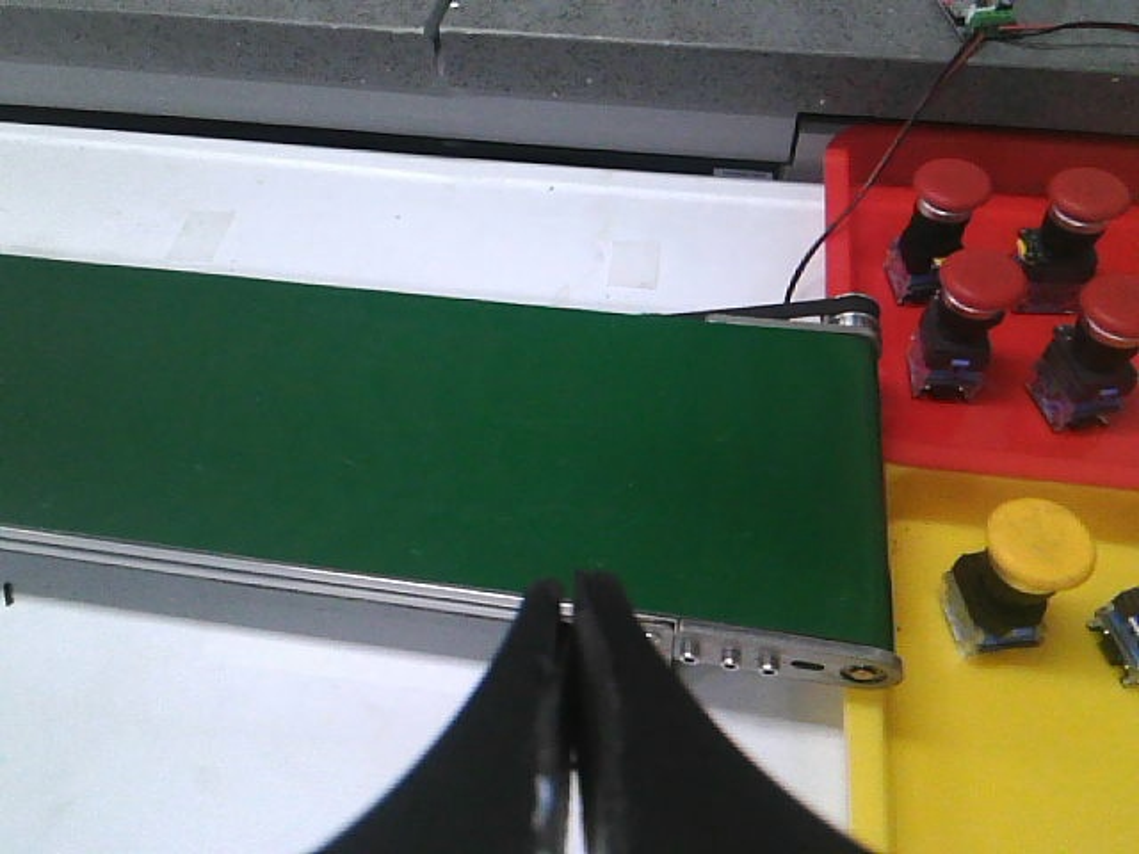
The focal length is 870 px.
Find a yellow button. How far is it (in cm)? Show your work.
Pixel: (1042, 550)
Edge pixels: (1042, 500), (1042, 593)
Apparent size = 593 - 500 = 93 px
Actual size ~ 3.6 cm
Depth = focal length * actual size / apparent size = 870 * 3.6 / 93 = 33.7 cm
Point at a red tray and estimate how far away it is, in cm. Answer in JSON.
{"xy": [999, 435], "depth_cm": 44.2}
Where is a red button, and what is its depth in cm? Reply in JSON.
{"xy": [954, 185], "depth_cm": 44.4}
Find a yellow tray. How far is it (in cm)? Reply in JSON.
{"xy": [1002, 751], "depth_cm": 35.3}
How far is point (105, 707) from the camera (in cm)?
38.0
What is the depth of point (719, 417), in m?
0.374
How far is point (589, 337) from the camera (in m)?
0.404
